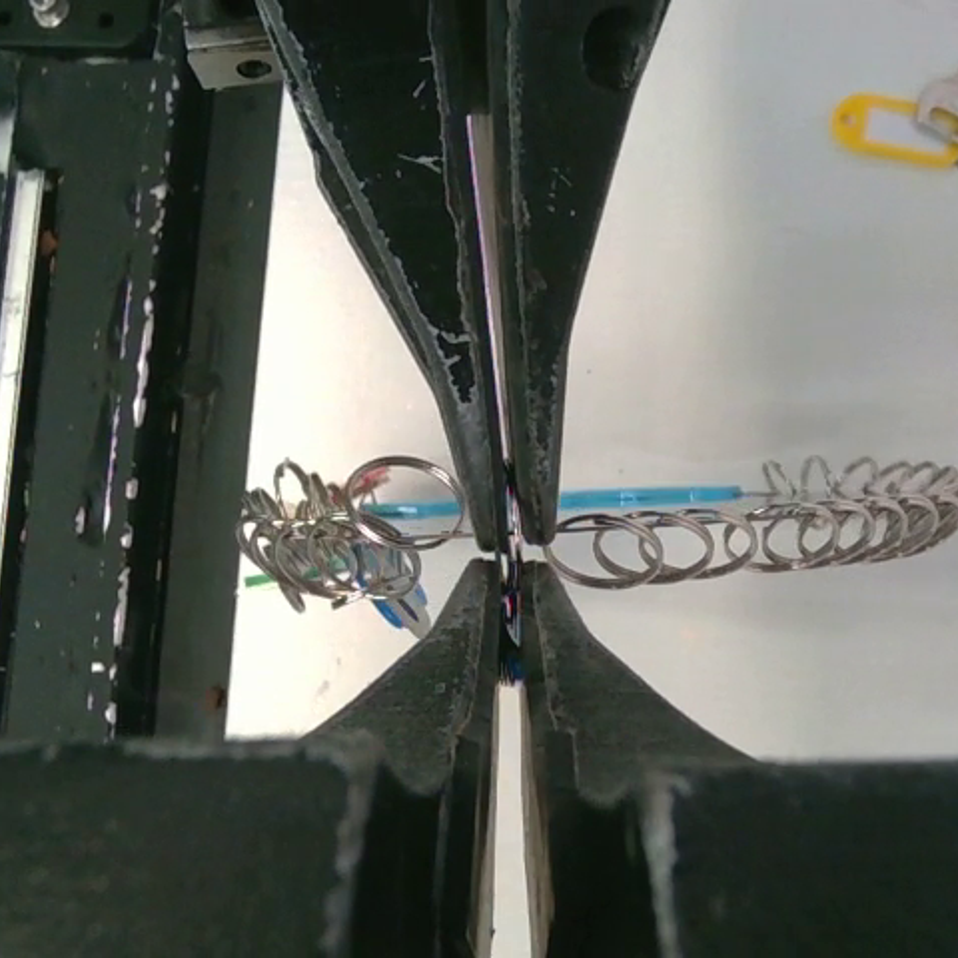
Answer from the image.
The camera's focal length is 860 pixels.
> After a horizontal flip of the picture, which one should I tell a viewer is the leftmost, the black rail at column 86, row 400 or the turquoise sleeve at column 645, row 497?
the turquoise sleeve
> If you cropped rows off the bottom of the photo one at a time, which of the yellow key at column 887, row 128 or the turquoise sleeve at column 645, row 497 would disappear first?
the turquoise sleeve
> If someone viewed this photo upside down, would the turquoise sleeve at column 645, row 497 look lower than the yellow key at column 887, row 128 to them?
no
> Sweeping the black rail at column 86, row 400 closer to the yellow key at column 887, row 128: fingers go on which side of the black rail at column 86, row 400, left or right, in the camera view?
left
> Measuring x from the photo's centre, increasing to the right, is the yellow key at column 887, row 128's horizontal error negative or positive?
positive
